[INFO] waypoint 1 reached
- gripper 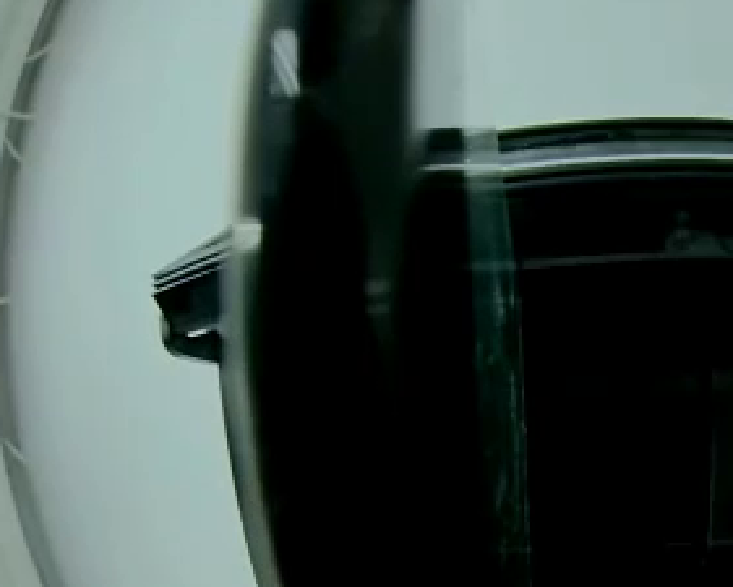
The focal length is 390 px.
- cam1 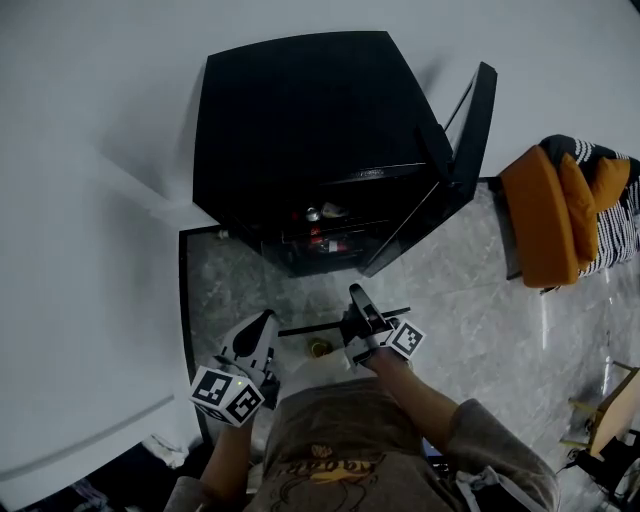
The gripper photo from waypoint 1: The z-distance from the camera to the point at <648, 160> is 6.0 inches.
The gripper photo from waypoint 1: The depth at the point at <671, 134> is 15.0 inches.
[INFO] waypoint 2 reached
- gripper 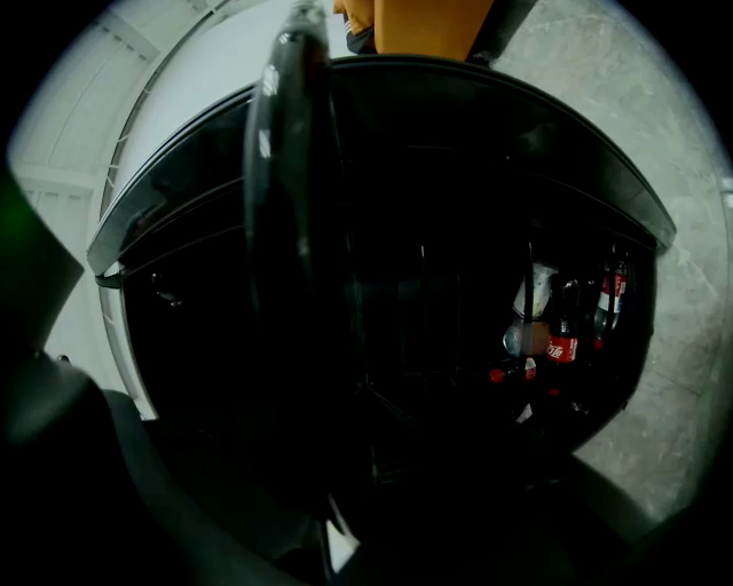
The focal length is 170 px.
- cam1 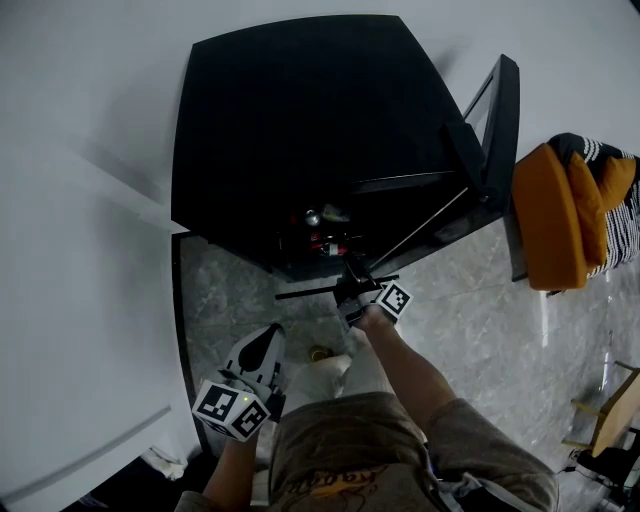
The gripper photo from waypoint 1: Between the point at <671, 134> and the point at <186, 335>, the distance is 20.7 inches.
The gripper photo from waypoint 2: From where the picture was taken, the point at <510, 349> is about 11.4 inches away.
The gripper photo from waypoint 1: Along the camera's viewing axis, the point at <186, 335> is 12.0 inches out.
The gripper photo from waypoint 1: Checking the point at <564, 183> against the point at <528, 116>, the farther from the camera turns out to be the point at <528, 116>.
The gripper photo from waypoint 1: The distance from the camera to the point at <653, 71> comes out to 16.7 inches.
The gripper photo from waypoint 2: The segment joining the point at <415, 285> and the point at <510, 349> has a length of 9.8 inches.
